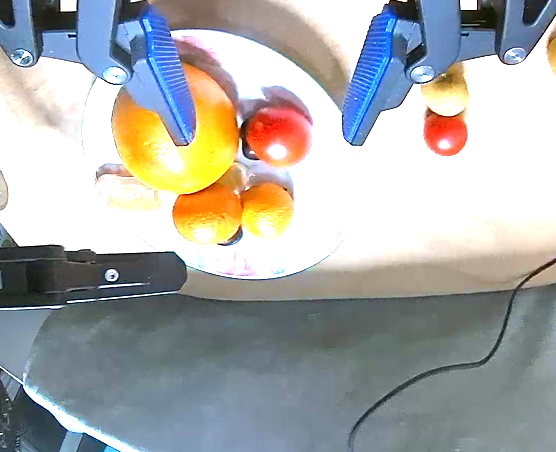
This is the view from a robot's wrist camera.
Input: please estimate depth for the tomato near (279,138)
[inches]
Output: Depth: 5.9 inches.
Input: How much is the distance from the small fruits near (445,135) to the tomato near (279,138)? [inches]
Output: roughly 3.3 inches
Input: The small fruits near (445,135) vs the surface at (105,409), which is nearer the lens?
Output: The small fruits near (445,135) is nearer.
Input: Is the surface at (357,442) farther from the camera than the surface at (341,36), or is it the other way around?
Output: Farther: the surface at (357,442)
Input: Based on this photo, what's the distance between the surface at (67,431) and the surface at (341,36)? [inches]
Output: 61.6 inches
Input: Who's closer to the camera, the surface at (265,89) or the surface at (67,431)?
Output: The surface at (265,89) is nearer.
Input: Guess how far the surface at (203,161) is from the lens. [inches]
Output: The surface at (203,161) sits about 5.9 inches away.
